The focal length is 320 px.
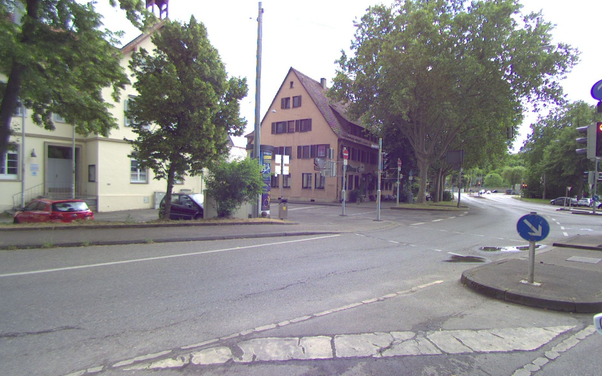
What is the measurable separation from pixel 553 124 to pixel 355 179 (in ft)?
213

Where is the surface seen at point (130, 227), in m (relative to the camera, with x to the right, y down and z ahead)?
(-5.05, 1.12, 9.39)

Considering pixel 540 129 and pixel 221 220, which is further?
pixel 540 129

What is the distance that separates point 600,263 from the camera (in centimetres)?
644

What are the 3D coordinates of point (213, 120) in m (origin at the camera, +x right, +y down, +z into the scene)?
(-3.22, -2.40, 11.66)

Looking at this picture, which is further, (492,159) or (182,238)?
(492,159)

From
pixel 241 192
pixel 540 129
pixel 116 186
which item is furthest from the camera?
pixel 540 129

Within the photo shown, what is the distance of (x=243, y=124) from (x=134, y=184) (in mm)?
14137

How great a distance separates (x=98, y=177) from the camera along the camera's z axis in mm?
20464

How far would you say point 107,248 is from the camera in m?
7.14

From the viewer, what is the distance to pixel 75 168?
2207cm

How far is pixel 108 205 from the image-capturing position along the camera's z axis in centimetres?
2087

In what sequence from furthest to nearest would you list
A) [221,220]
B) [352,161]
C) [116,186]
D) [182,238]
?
[352,161] > [116,186] > [221,220] > [182,238]

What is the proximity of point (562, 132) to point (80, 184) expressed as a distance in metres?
74.8

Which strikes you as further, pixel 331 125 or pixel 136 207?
pixel 331 125

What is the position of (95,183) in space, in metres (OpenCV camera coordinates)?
(-13.24, -0.26, 20.45)

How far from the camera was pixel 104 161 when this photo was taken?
2068 cm

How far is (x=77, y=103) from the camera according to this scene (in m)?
12.7

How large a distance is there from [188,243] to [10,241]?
3693 millimetres

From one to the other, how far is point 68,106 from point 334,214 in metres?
13.1

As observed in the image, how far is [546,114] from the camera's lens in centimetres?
7527

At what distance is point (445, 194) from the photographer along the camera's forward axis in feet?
159

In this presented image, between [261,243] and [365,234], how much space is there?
393 centimetres
